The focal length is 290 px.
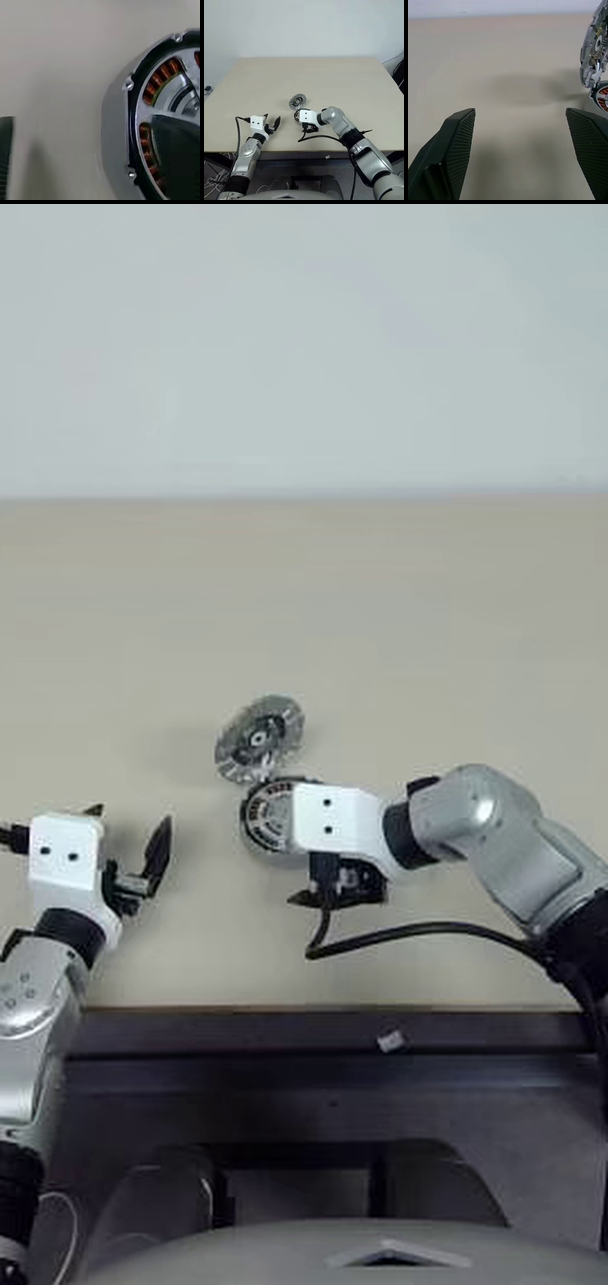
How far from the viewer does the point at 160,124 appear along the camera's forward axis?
101 mm

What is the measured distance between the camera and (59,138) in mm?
129

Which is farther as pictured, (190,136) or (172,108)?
(172,108)

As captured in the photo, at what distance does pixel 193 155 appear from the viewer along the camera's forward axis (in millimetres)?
81

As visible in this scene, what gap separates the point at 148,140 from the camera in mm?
120

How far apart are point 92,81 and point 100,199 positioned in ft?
0.178

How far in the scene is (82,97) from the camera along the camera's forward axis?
0.453 feet

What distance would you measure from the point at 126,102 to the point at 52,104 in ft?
0.109

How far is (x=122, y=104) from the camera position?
14.3 cm

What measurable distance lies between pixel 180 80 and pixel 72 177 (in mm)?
65

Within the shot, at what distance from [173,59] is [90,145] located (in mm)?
54

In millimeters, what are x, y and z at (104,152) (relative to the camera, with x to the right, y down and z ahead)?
(2, 24, 135)

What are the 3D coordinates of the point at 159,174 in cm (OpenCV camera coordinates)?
(2.2, 2.9, 11.6)

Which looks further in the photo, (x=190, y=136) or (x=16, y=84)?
(x=16, y=84)

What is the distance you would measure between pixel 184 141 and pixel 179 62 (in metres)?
0.062

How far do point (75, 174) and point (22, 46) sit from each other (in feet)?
0.212

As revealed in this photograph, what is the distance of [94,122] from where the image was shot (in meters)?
0.137

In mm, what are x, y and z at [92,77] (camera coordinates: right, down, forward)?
(-4, -11, 143)

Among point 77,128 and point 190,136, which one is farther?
point 77,128

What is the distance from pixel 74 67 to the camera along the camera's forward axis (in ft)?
0.462

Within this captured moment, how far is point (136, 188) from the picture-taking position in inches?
5.29
